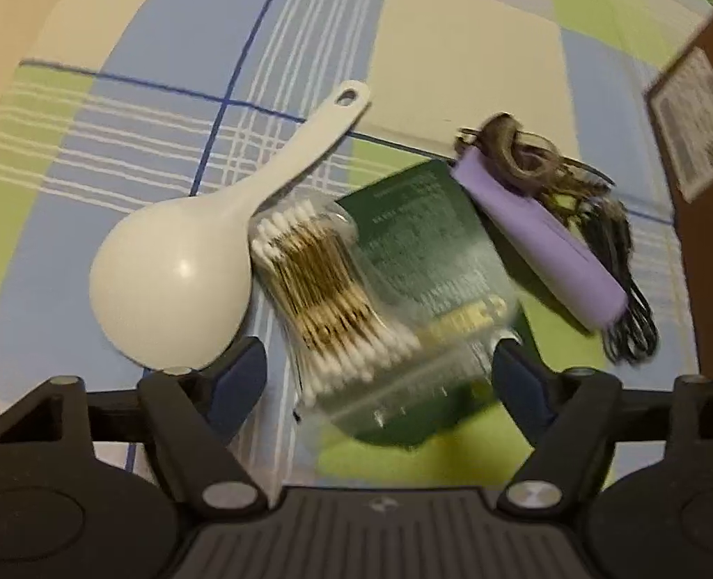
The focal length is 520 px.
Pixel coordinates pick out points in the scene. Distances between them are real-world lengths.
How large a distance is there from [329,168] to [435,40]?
135 millimetres

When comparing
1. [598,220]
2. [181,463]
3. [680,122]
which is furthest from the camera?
[680,122]

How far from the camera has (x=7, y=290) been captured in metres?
0.188

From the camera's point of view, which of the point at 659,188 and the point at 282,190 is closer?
the point at 282,190

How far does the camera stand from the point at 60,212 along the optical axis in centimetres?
20.7

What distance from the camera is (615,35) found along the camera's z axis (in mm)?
381

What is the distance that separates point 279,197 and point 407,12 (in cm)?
17.6

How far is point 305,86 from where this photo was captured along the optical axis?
0.268 metres

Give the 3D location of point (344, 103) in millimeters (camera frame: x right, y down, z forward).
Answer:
(-7, -100, 269)

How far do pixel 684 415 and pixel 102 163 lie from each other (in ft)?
0.798

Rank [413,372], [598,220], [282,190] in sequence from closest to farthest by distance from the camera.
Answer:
[413,372] < [282,190] < [598,220]

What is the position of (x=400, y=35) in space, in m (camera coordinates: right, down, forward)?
(0.027, -0.161, 0.303)

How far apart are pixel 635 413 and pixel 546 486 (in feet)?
0.117

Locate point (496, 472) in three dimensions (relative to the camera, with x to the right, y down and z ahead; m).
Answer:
(0.060, 0.082, 0.214)

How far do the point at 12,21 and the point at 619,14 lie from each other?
0.762 metres

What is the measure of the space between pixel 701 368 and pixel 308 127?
0.883 ft

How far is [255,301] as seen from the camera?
21.8 centimetres

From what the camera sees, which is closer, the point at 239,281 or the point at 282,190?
the point at 239,281

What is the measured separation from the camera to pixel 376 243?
21.6cm

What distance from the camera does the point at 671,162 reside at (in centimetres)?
31.5

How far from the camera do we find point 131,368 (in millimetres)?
193

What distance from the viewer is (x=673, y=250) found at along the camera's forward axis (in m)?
0.297
